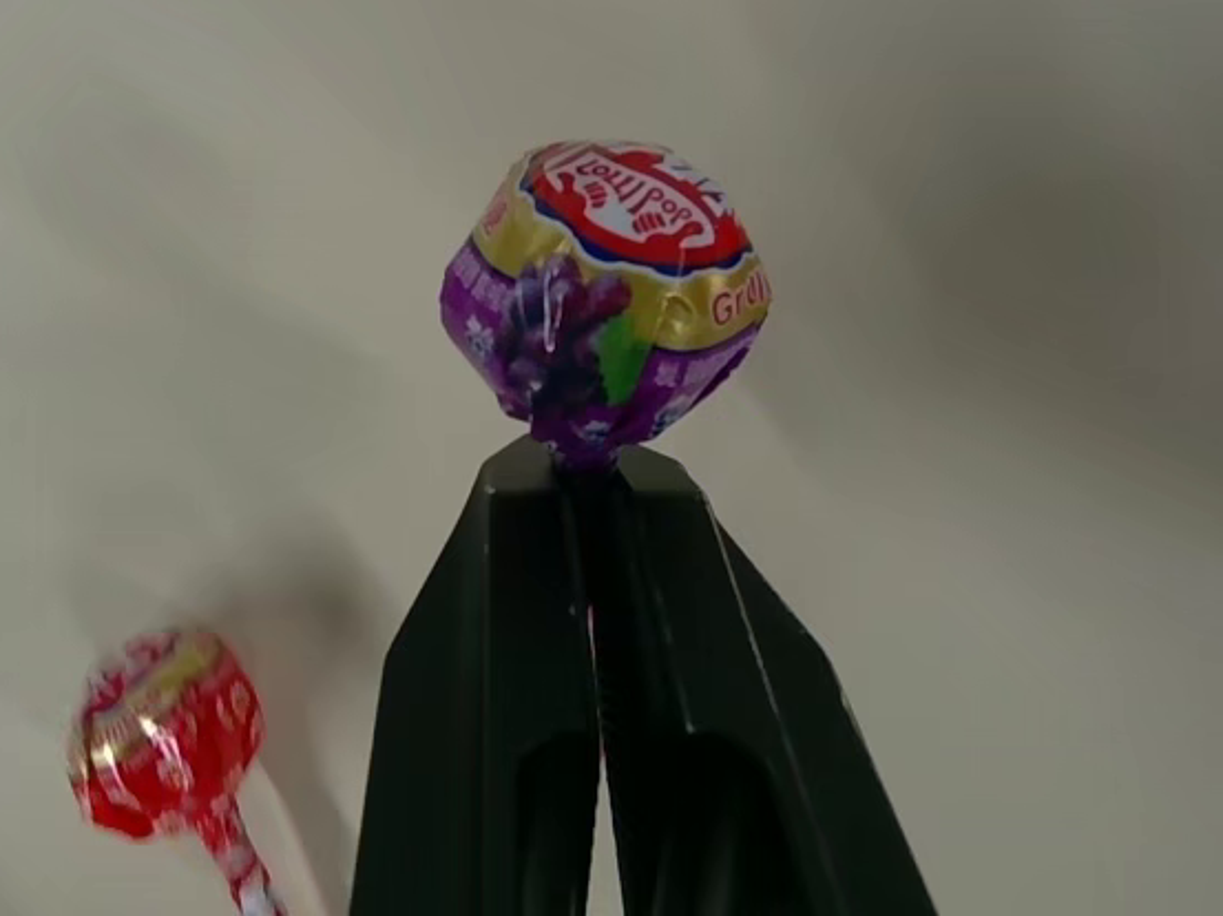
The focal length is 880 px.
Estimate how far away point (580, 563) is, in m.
0.08
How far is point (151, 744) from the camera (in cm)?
13.2
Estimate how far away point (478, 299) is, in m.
0.08
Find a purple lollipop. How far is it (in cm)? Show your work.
Location: (604, 290)
Edge pixels: (504, 412), (700, 175)
Apparent size = √((700 − 504)² + (412 − 175)²) = 308 px
Physical size ≈ 2.8 cm
Depth = focal length × physical size / apparent size = 880 × 2.8 / 308 = 8.0 cm
